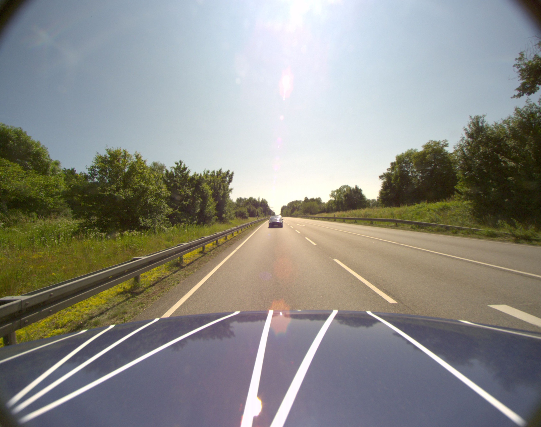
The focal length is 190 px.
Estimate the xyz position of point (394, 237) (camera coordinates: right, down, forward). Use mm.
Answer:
(7120, 1276, 11041)

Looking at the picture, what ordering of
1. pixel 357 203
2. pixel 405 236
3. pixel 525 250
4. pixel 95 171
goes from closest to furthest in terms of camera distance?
pixel 525 250, pixel 95 171, pixel 405 236, pixel 357 203

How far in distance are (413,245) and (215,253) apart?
354 inches

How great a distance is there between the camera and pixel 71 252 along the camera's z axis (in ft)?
21.9

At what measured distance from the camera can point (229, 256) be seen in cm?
779

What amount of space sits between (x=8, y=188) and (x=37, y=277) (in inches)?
484

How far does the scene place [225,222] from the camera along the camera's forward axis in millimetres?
24158

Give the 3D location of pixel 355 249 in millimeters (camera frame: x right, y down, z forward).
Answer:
(3593, 1461, 8141)

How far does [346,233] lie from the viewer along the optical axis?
14299mm

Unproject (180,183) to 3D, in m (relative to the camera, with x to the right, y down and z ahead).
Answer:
(-7.33, -2.60, 15.27)

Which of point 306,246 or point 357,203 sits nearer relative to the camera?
point 306,246

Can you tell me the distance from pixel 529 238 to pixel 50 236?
18.7 metres

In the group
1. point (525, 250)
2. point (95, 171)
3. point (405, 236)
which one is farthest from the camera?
point (405, 236)

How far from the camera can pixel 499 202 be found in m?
11.6

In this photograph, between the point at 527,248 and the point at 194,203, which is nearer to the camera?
the point at 527,248

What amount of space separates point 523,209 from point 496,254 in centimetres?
774

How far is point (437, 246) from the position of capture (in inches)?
319

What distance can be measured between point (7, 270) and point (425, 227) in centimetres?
1897

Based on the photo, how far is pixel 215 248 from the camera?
934 centimetres

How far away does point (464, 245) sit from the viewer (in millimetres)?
8173

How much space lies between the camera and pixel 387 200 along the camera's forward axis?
38.8 m

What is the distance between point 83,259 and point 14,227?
374 inches

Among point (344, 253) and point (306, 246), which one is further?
point (306, 246)
